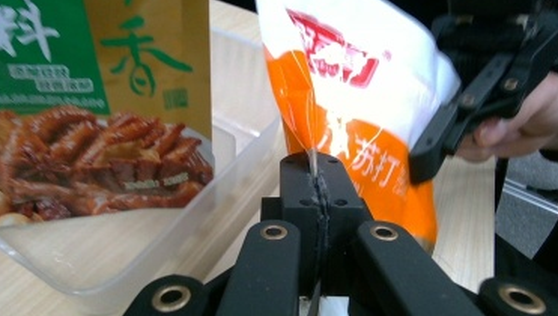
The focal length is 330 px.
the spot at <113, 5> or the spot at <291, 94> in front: The spot at <291, 94>
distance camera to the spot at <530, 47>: 174 millimetres
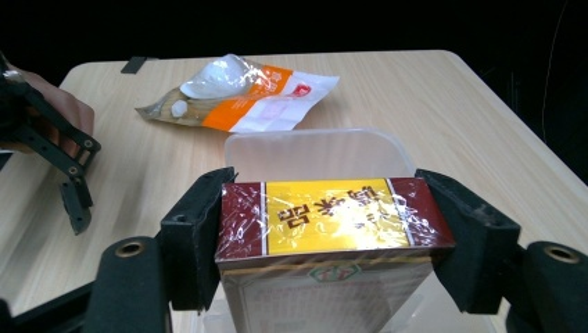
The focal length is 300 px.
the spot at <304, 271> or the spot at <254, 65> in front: The spot at <304, 271>
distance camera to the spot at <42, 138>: 212 millimetres
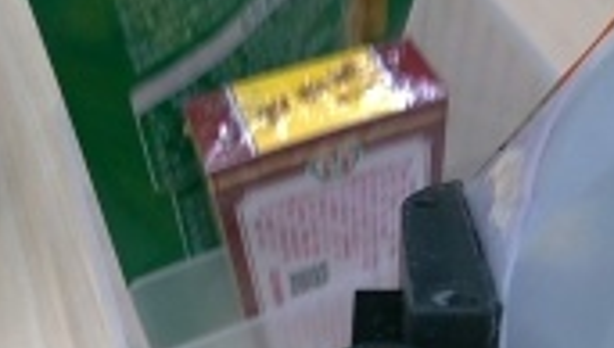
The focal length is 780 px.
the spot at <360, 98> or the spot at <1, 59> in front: The spot at <360, 98>
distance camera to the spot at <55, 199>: 332 millimetres
